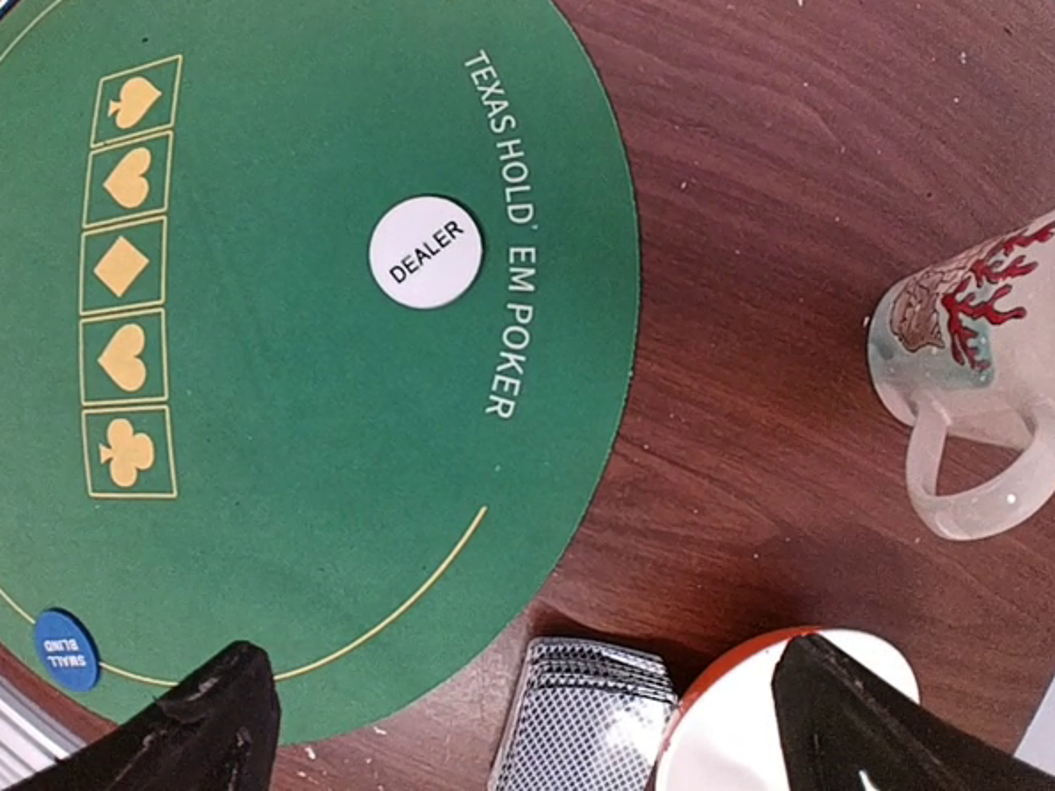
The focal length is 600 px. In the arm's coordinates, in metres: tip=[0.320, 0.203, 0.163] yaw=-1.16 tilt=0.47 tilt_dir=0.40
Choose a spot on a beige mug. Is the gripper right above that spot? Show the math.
Beige mug: pixel (972, 339)
Going straight down, the gripper lands at: (523, 520)
Gap right in the image: about 0.155 m
Gap up in the image: about 0.066 m
Image right, in the arm's axes = (cos(yaw), sin(yaw)) = (cos(-1.16), sin(-1.16)) = (0.399, -0.917)
Image up, in the arm's axes = (-sin(yaw), cos(yaw)) = (0.917, 0.399)
Move = gap right * image right + gap up * image up = 0.155 * (0.399, -0.917) + 0.066 * (0.917, 0.399) = (0.122, -0.116) m
New position = tip + move = (0.320, 0.203) + (0.122, -0.116) = (0.442, 0.087) m
Length of the move = sqrt(0.122^2 + (-0.116)^2) = 0.168 m
Lined up (within 0.02 m)? 0.168 >= 0.02, so no
